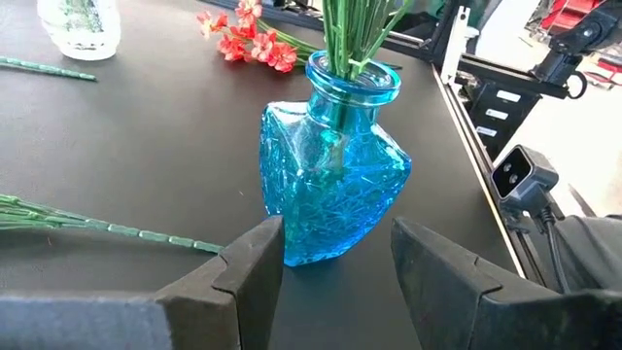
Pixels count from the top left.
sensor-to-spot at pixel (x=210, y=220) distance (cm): 23.1
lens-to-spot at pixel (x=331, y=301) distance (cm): 20.5
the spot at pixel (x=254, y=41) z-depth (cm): 43.7
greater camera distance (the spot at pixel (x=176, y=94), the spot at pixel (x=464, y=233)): spot at pixel (x=176, y=94)
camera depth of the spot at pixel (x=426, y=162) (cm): 35.7
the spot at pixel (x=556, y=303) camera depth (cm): 4.4
